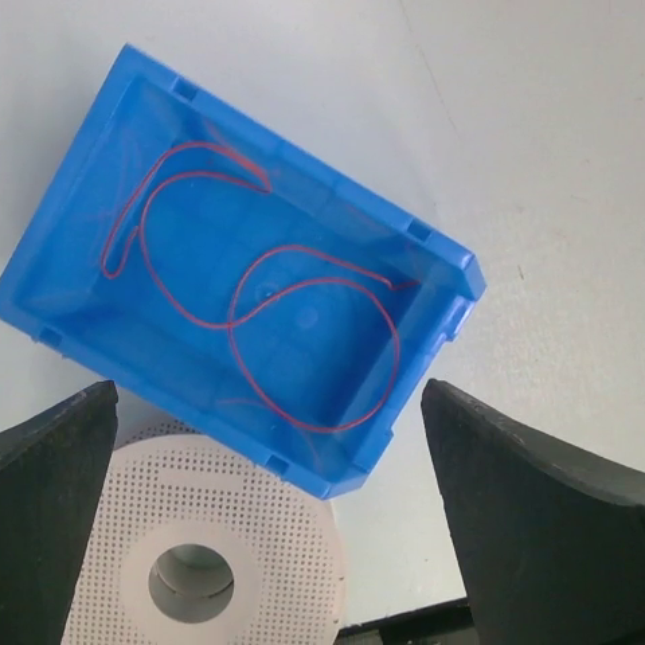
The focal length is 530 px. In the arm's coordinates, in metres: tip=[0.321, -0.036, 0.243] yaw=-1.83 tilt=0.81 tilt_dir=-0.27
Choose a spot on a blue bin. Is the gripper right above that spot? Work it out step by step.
Blue bin: pixel (62, 188)
Spot straight below the gripper: (271, 328)
Error right in the image ~ -0.105 m
Error up in the image ~ 0.080 m
Image right, in the arm's axes = (cos(yaw), sin(yaw)) = (cos(-1.83), sin(-1.83)) = (-0.256, -0.967)
Image up, in the arm's axes = (-sin(yaw), cos(yaw)) = (0.967, -0.256)
Move = error right * image right + error up * image up = -0.105 * (-0.256, -0.967) + 0.080 * (0.967, -0.256) = (0.104, 0.081) m
New position = tip + move = (0.321, -0.036) + (0.104, 0.081) = (0.425, 0.045) m
Length of the move = sqrt(0.104**2 + 0.081**2) = 0.132 m
Lined up (within 0.02 m)? 0.132 >= 0.02, so no
